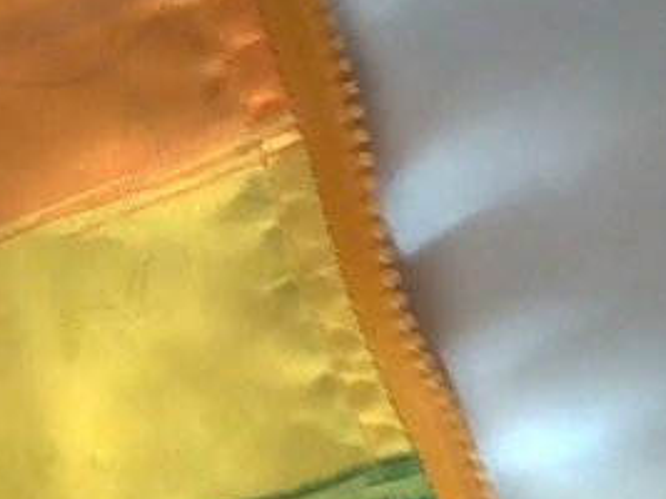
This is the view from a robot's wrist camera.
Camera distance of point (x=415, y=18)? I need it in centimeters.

14.4 centimeters

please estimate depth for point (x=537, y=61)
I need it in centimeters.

14.0 centimeters

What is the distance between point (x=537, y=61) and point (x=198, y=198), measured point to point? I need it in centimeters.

5.6 centimeters

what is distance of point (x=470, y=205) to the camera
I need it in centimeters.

15.1 centimeters

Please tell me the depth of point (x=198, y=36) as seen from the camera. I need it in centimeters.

15.2 centimeters

